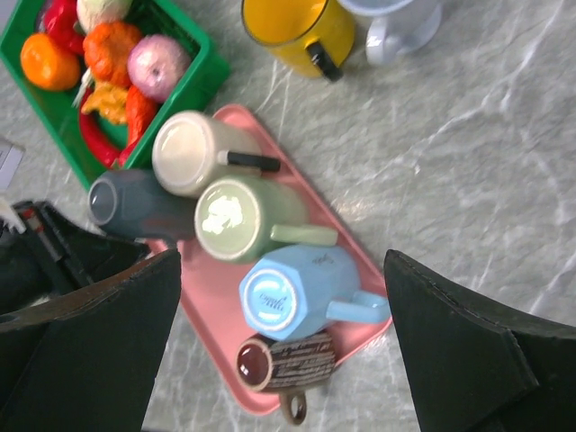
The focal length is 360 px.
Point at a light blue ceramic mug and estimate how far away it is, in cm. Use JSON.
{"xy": [302, 287], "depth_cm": 26.1}
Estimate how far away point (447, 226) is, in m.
0.32
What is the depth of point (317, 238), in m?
0.32
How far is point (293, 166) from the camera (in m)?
0.39
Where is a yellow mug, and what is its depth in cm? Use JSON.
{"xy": [309, 33], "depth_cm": 29.7}
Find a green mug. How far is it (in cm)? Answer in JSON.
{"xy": [248, 216], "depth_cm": 30.7}
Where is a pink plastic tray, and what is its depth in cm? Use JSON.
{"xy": [211, 281], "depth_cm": 43.2}
